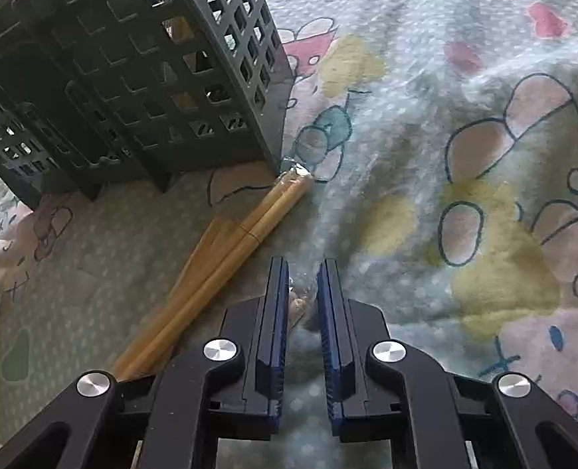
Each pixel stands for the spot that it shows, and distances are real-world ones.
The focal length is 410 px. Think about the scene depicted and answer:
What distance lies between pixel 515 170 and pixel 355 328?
0.239 feet

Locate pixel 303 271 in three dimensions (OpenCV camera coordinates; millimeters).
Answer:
(5, 12, 135)

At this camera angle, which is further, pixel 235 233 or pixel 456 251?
pixel 235 233

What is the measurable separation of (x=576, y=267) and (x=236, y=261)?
0.111 metres

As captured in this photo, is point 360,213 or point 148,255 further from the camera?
point 148,255

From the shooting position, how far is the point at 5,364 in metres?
0.160

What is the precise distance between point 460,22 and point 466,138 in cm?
8.2

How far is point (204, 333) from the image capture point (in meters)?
0.135

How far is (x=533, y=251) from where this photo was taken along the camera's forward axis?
10.5 cm

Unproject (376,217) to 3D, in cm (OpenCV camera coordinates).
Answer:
(2.9, -0.5, 13.5)

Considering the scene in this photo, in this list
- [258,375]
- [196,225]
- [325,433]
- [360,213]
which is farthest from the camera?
[196,225]

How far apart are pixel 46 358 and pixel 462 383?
6.42 inches

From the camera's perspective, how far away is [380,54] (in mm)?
172

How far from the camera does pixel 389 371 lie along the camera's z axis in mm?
76

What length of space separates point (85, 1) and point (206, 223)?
0.095 meters

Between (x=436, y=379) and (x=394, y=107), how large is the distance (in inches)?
4.28

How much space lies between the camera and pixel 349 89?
0.166m

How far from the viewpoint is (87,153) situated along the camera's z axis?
0.581 feet

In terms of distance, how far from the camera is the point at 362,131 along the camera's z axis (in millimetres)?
149

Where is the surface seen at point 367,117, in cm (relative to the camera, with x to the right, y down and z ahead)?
(3.0, -4.5, 15.1)

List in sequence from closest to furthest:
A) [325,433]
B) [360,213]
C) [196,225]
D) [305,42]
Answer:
[325,433] → [360,213] → [196,225] → [305,42]

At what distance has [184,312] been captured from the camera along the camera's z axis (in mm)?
135

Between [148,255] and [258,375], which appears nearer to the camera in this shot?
[258,375]
